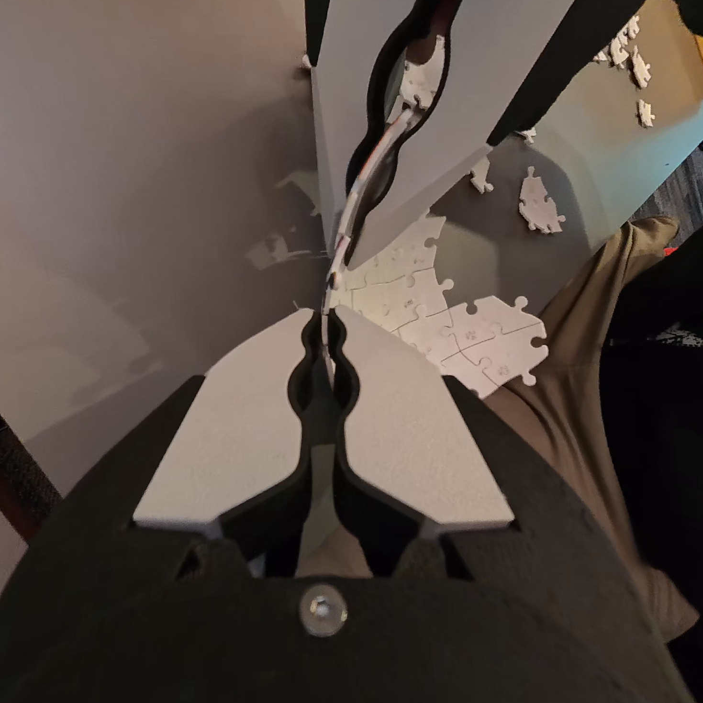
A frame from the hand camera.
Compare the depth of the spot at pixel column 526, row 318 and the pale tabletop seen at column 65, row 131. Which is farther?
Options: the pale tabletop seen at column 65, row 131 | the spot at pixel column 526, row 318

the spot at pixel column 526, row 318

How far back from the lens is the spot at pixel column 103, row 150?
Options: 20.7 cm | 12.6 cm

12.6 cm

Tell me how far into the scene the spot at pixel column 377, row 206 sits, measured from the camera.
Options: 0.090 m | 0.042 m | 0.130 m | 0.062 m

0.130 m

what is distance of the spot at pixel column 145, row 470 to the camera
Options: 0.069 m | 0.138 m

0.069 m

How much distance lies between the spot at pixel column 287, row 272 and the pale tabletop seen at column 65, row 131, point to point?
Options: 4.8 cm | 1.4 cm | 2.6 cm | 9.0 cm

9.0 cm

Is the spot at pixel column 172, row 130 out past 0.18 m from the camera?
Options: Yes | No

No

